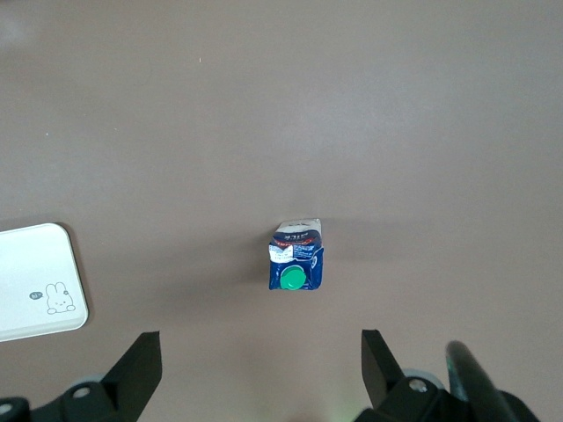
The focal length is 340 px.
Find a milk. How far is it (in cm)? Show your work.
Location: (296, 257)
Opposite edges: (269, 254), (323, 254)
Size in the image = 323 - 269 = 54 px
Actual size: about 7.4 cm
Distance = focal length * actual size / size in the image = 340 * 7.4 / 54 = 46.6 cm
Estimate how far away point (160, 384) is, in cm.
69.6
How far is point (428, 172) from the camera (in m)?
0.62
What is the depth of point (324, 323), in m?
0.66
